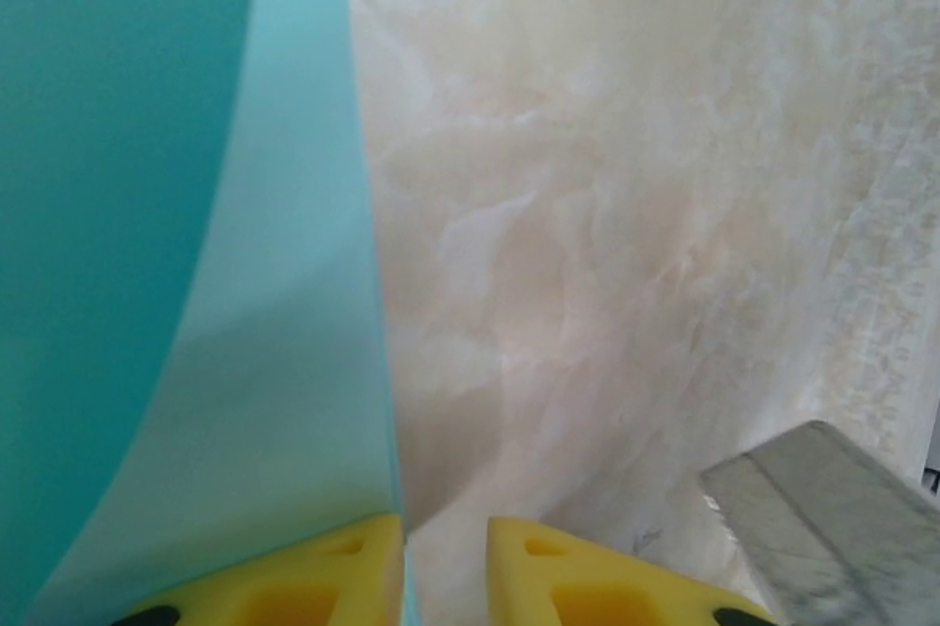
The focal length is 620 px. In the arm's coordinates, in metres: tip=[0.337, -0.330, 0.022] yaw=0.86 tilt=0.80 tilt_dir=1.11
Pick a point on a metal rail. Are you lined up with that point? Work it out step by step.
Metal rail: pixel (828, 533)
Where the gripper would land if it went straight down: (413, 524)
Offset right in the image ≈ 0.026 m
Offset up in the image ≈ 0.010 m
Image right, in the arm's axes = (cos(yaw), sin(yaw)) = (cos(0.86), sin(0.86)) = (0.652, 0.758)
Image up, in the arm's axes = (-sin(yaw), cos(yaw)) = (-0.758, 0.652)
Move = offset right × image right + offset up × image up = 0.026 × (0.652, 0.758) + 0.010 × (-0.758, 0.652) = (0.009, 0.026) m
Goal = tip + move = (0.337, -0.330) + (0.009, 0.026) = (0.346, -0.304) m
Distance to move = √(0.009² + 0.026²) = 0.028 m
Lined up (within 0.02 m)? 0.028 ≥ 0.02, so no
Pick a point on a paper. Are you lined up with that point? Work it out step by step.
Paper: pixel (134, 249)
Where the gripper would land if it went straight down: (413, 524)
Offset right in the image ≈ -0.036 m
Offset up in the image ≈ 0.048 m
Image right, in the arm's axes = (cos(yaw), sin(yaw)) = (cos(0.86), sin(0.86)) = (0.652, 0.758)
Image up, in the arm's axes = (-sin(yaw), cos(yaw)) = (-0.758, 0.652)
Move = offset right × image right + offset up × image up = -0.036 × (0.652, 0.758) + 0.048 × (-0.758, 0.652) = (-0.060, 0.004) m
Goal = tip + move = (0.337, -0.330) + (-0.060, 0.004) = (0.277, -0.326) m
Distance to move = √((-0.060)² + 0.004²) = 0.060 m
Lined up (within 0.02 m)? 0.060 ≥ 0.02, so no
